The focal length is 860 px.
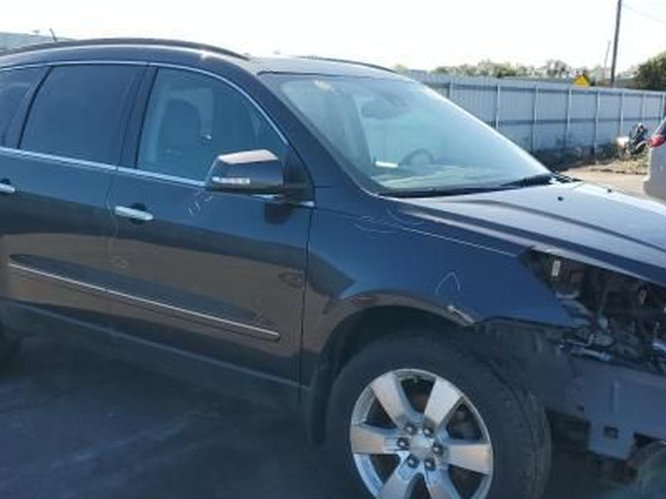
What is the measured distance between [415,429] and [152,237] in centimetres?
153

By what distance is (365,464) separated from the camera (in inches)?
133

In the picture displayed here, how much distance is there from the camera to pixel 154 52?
424 centimetres

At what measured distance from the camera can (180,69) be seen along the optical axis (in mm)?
4096

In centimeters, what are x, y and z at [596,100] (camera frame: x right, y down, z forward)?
(816, -459, 2684)

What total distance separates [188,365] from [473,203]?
1.52m

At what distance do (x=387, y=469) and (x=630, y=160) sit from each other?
2231cm

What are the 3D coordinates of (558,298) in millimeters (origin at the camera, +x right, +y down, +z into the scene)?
(785, 171, 2979)

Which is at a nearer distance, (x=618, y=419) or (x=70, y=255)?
(x=618, y=419)

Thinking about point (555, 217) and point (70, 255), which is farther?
point (70, 255)

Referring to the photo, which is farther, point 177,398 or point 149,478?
point 177,398

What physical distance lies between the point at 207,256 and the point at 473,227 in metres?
1.22

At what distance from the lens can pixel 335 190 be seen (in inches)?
136

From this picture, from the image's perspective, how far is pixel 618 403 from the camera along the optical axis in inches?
121

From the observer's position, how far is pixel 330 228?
3406 mm

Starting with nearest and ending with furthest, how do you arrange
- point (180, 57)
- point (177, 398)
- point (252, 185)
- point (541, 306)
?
point (541, 306)
point (252, 185)
point (180, 57)
point (177, 398)

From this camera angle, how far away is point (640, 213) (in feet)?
11.9

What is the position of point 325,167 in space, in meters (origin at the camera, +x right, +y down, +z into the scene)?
(-0.03, -0.33, 3.52)

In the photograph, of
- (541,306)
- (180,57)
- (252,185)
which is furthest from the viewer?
(180,57)

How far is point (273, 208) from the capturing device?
3.57m

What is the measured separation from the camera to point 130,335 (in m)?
4.19

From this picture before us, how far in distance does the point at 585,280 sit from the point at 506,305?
0.48m

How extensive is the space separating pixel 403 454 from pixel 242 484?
912mm
